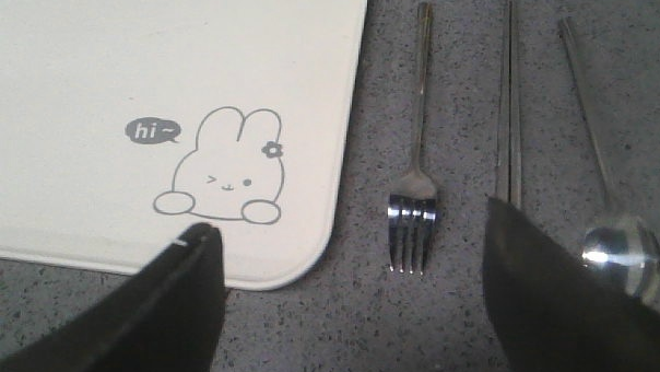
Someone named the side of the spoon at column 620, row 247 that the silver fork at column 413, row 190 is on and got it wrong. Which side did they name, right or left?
Right.
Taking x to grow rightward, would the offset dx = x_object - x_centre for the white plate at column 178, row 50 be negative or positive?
Negative.
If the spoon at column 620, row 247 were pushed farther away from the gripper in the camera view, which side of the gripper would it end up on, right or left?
Right.
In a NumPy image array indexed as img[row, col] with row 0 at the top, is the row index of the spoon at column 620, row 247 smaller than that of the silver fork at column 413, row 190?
No.
